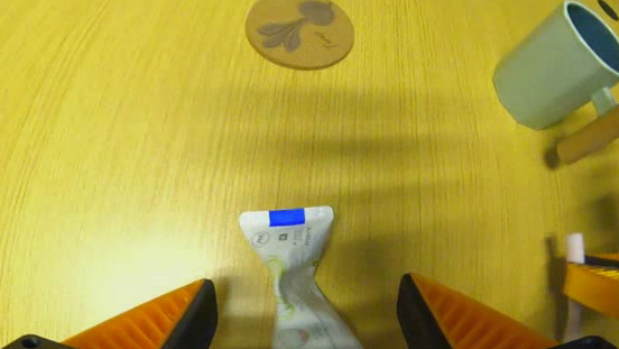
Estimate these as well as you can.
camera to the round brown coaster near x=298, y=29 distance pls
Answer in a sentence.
The round brown coaster near x=298, y=29 lies at roughly 23.8cm from the camera.
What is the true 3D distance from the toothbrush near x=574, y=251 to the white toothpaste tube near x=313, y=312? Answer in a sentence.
The direct distance between the toothbrush near x=574, y=251 and the white toothpaste tube near x=313, y=312 works out to 17.8cm.
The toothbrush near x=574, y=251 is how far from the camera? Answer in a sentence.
In this image, the depth of the toothbrush near x=574, y=251 is roughly 18.9cm.
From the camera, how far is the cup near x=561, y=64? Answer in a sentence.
Seen from the camera, the cup near x=561, y=64 lies at a depth of 18.6cm.
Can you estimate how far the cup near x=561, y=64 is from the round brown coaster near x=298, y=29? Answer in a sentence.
In the real scene, the round brown coaster near x=298, y=29 and the cup near x=561, y=64 are separated by 18.8cm, point to point.
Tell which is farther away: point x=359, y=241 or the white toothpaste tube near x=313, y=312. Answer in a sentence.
Of point x=359, y=241 and the white toothpaste tube near x=313, y=312, the one sitting further away is point x=359, y=241.
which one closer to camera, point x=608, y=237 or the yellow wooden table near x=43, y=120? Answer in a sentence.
Comparing how far point x=608, y=237 and the yellow wooden table near x=43, y=120 are from the camera, the nearer is the yellow wooden table near x=43, y=120.
